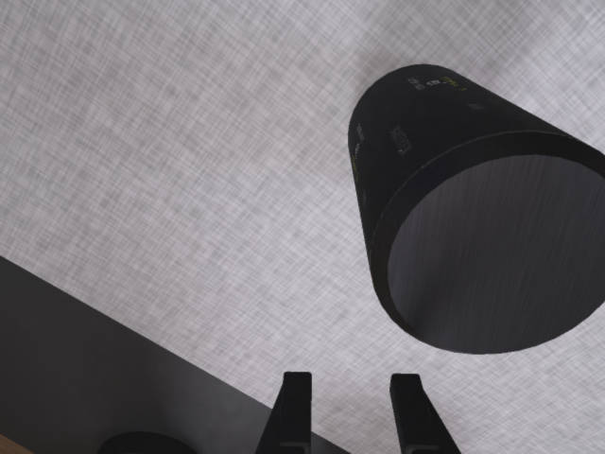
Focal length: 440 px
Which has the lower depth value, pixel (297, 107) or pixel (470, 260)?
Pixel (470, 260)
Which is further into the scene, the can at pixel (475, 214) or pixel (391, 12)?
Pixel (391, 12)
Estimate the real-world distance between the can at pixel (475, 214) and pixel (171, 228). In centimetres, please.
About 18.5 cm
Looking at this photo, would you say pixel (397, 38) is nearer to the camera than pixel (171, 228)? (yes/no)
Yes
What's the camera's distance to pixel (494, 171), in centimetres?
About 9.7 cm
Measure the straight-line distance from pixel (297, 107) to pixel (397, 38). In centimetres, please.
About 5.5 cm
